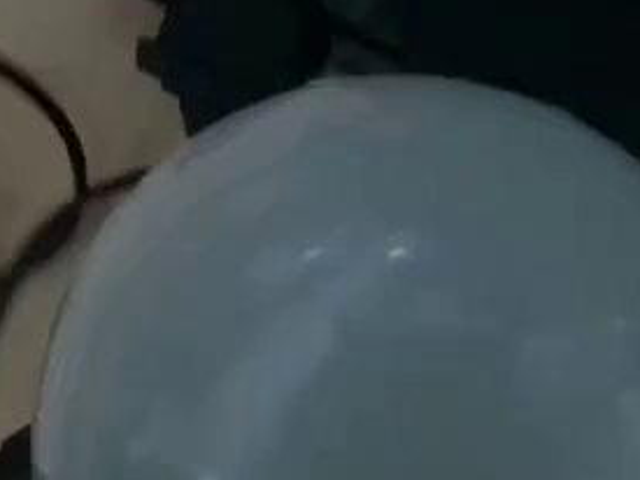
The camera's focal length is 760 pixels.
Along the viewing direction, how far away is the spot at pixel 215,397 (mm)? 63mm
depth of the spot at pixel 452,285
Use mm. 63mm
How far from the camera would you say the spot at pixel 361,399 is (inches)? 2.4in
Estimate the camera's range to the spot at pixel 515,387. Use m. 0.063m
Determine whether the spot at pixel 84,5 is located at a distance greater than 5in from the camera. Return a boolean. true
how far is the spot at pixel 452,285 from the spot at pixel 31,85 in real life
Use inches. 6.7in
